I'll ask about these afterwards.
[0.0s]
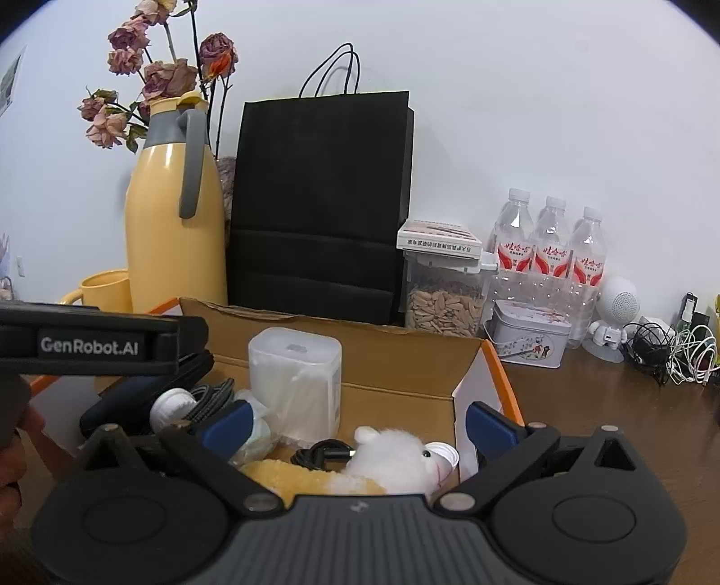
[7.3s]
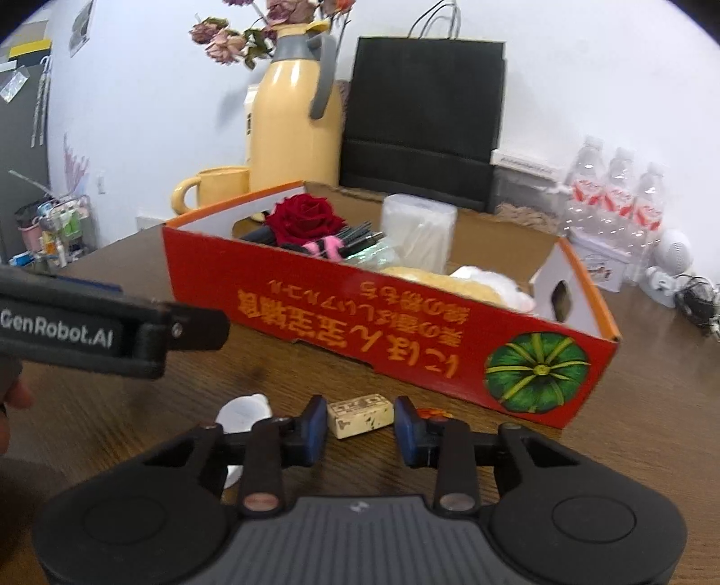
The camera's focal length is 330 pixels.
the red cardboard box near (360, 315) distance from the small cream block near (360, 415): 6.0 cm.
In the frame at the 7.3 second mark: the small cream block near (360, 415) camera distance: 15.5 cm.
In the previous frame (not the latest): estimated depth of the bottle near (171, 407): 17.6 cm.
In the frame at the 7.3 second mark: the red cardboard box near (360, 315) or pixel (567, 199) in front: The red cardboard box near (360, 315).
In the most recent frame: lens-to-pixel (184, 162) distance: 83.2 cm.
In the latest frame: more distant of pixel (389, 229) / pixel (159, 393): Pixel (389, 229).
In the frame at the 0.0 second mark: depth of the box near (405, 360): 30.9 cm.
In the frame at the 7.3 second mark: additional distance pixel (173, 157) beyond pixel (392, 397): 64.6 cm.
